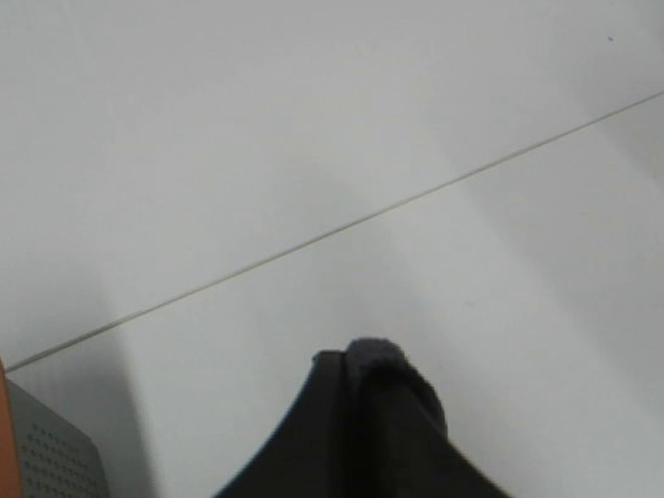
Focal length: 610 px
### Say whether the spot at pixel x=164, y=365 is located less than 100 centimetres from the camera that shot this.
Yep.

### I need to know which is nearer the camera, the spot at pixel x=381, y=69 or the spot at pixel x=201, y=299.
The spot at pixel x=201, y=299.

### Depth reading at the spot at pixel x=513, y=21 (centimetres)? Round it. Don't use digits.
Seventy-two centimetres.

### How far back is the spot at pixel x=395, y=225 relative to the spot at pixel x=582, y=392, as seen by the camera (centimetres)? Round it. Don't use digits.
Ten centimetres.

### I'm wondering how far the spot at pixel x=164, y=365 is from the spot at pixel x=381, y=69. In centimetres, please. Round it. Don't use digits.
Forty-one centimetres.

